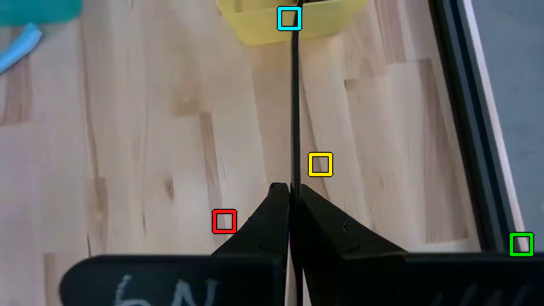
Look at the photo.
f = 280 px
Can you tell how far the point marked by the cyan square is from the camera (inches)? 9.0 inches
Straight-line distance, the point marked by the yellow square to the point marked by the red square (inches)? 4.1 inches
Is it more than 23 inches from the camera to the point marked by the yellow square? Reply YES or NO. NO
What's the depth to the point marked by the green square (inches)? 9.2 inches
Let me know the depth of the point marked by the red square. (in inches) 10.1 inches
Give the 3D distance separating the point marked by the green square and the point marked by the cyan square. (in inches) 10.8 inches
